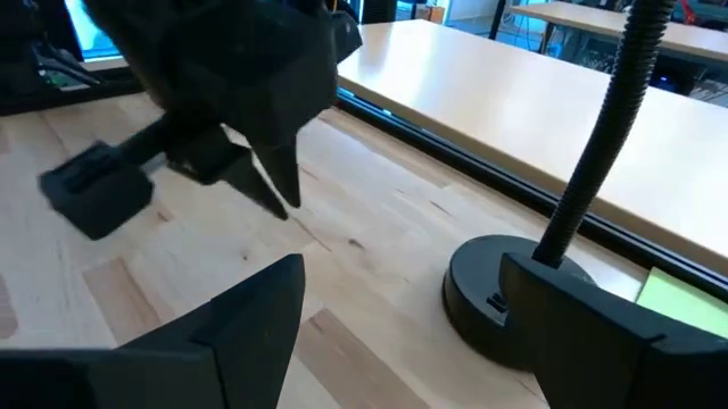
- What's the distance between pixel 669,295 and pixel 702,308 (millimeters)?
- about 26 mm
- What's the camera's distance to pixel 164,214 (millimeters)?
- about 370 mm
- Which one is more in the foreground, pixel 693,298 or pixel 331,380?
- pixel 331,380
